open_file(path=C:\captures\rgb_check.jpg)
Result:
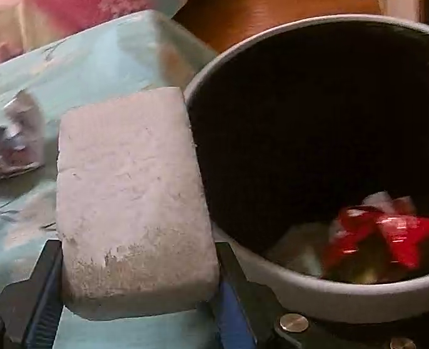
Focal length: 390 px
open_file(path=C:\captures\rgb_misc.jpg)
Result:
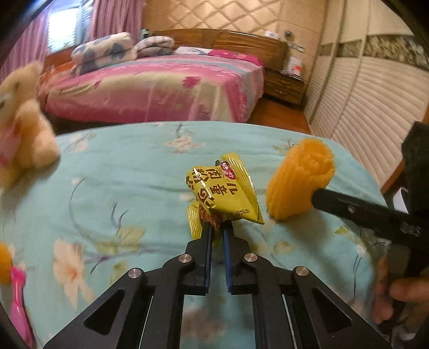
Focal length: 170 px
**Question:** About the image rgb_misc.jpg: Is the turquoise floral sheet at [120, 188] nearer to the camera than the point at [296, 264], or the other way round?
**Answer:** The point at [296, 264]

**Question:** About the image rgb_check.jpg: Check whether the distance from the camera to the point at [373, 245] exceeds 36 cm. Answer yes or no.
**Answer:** No

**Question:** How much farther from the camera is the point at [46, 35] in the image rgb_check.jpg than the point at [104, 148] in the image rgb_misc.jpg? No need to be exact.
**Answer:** 47 cm

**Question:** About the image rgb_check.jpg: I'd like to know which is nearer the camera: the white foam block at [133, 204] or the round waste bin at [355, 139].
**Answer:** The white foam block

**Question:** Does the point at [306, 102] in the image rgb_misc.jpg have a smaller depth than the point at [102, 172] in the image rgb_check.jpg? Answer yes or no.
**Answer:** No

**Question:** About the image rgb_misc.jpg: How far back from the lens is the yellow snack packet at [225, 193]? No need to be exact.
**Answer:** 11 cm

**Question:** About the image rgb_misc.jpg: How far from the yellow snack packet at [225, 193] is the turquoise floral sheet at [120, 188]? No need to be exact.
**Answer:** 12 cm

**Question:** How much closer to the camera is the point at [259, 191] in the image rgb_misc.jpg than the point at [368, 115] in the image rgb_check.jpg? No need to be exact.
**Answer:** 7 cm

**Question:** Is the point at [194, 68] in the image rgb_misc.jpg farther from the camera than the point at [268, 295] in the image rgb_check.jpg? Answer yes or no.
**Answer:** Yes

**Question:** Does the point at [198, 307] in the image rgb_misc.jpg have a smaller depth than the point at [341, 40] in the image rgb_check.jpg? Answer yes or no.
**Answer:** Yes

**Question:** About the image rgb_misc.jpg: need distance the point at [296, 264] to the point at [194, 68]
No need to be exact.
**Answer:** 69 cm

